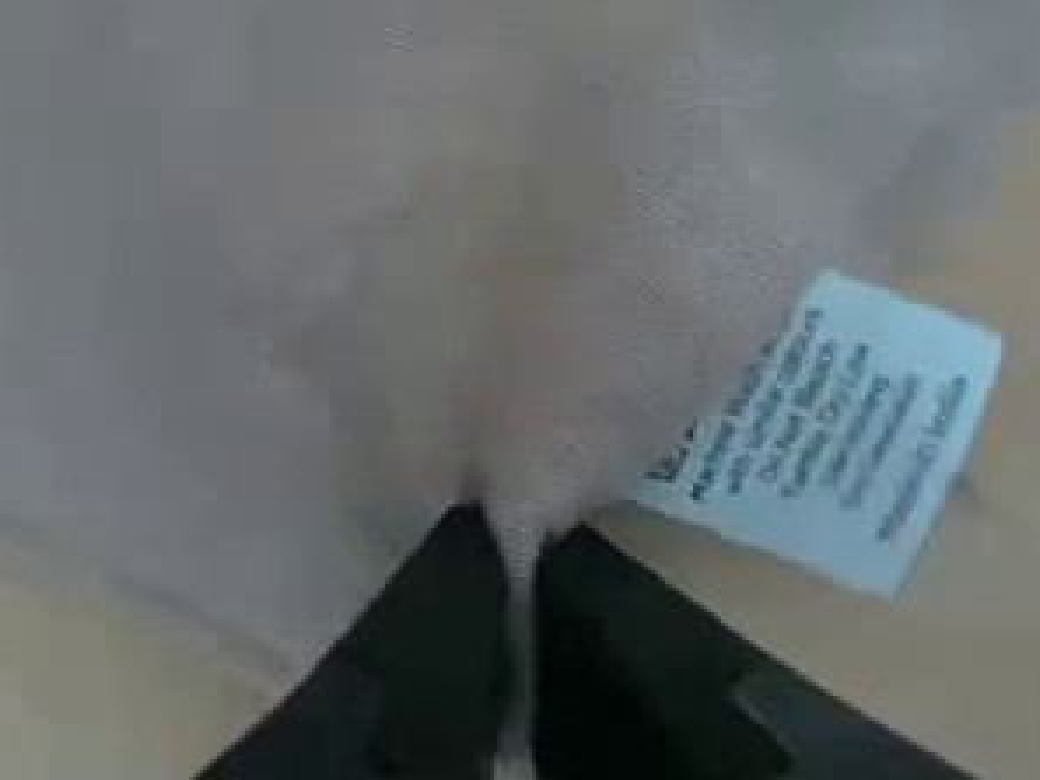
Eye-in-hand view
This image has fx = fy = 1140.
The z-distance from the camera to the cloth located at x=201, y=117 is 103 millimeters.
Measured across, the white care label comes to 24 millimeters.
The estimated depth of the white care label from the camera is 112 millimeters.
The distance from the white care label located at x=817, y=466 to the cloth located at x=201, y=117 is 68 millimeters.
